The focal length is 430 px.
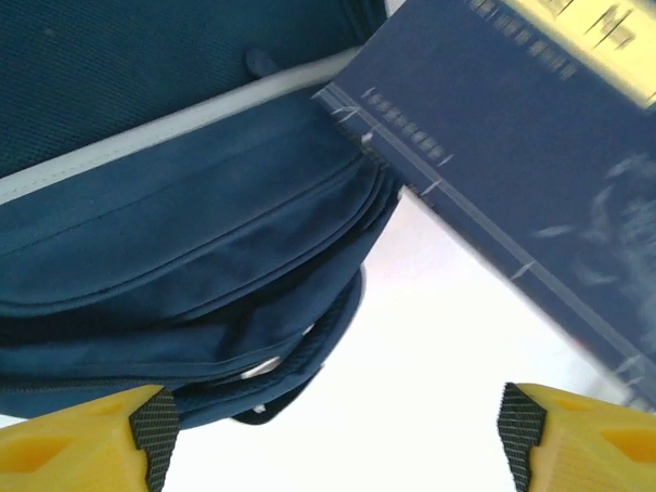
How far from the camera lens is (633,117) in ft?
0.55

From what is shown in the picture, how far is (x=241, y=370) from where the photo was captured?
0.708ft

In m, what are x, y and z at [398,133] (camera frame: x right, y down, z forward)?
(0.031, -0.049, 0.185)

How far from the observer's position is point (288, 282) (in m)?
0.24

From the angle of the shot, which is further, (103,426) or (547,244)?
(547,244)

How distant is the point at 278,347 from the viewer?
225mm

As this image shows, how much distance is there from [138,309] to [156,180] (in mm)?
60

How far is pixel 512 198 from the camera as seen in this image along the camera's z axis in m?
0.17

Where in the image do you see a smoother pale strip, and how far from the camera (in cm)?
[148, 140], 19.2 cm

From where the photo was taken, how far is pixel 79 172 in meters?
0.18

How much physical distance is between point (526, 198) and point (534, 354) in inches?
12.74

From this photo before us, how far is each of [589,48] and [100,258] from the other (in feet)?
0.73

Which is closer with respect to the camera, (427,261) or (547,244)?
(547,244)

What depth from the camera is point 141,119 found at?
194 millimetres

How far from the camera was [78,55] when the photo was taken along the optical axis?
0.18 metres

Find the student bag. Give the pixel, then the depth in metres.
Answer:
(148,237), 0.191 metres

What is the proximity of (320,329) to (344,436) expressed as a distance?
11.7cm

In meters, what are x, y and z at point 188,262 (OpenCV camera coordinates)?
(-0.066, 0.008, 0.202)

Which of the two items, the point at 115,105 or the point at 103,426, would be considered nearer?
the point at 103,426
